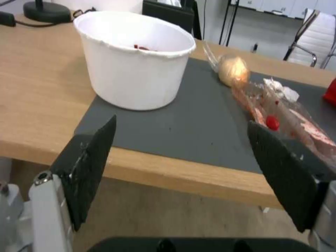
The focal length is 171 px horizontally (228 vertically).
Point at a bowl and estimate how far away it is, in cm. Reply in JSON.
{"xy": [135, 59], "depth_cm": 26.4}
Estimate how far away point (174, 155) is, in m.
0.262
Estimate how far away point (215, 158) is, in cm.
27.4
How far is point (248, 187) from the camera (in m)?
0.248
